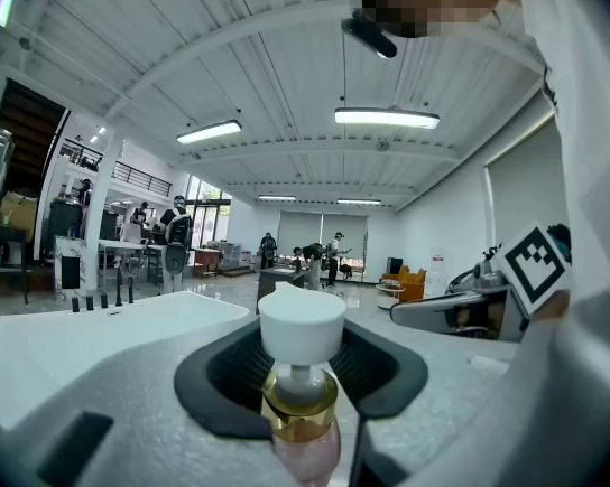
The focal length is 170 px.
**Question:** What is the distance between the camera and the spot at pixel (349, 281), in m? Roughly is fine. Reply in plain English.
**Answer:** It's roughly 6.0 m from the lens.

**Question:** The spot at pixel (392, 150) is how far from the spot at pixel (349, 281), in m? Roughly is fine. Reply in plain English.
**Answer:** About 4.7 m apart.

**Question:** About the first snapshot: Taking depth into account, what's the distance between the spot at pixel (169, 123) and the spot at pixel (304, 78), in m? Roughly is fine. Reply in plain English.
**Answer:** approx 2.4 m

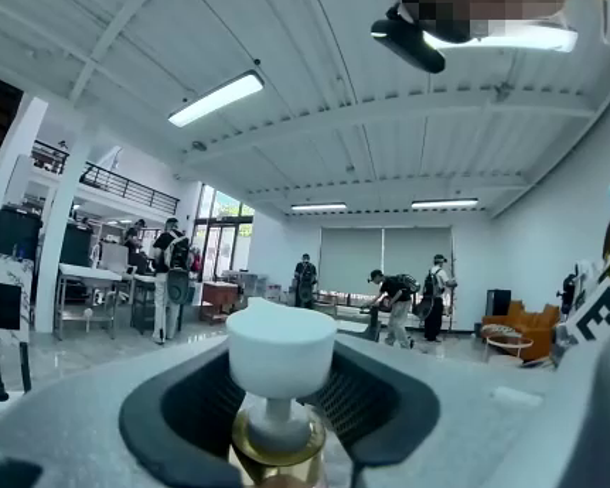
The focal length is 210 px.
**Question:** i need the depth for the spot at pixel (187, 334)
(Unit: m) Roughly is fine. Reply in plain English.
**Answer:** Roughly 2.8 m.

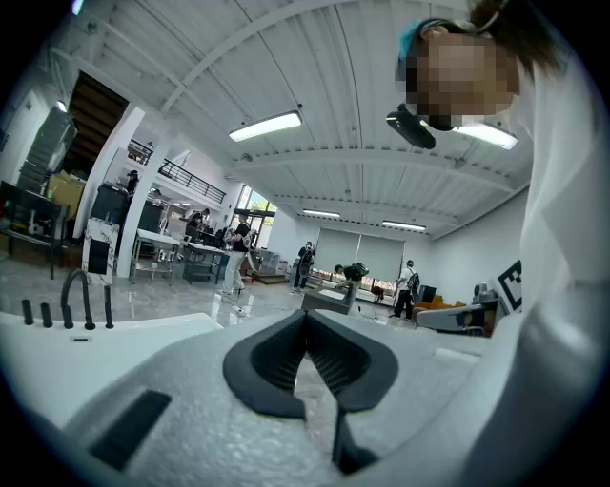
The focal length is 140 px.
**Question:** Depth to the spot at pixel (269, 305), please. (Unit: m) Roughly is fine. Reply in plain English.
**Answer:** Estimated at 2.8 m.

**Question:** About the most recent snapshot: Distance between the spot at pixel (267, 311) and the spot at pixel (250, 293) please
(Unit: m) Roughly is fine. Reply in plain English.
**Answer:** Best guess: 0.9 m.

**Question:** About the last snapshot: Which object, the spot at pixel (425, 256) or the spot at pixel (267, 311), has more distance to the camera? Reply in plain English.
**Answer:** Farther: the spot at pixel (425, 256)

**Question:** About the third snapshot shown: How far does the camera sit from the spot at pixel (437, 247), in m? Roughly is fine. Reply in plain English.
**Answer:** 4.1 m or so.

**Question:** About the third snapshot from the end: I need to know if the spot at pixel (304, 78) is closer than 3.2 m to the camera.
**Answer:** Yep.

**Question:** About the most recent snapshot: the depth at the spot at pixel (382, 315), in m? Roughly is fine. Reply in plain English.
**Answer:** It's roughly 3.6 m from the lens.

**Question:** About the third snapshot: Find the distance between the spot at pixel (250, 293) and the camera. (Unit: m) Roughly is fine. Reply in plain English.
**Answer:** Looks like 3.1 m.

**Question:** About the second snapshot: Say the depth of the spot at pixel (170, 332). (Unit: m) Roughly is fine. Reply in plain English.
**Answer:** About 2.5 m from the camera.

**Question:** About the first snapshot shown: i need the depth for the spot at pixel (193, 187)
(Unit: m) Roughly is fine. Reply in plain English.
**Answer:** It's 6.1 m away.

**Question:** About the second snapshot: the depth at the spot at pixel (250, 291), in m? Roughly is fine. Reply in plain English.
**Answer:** I'd say 5.6 m.

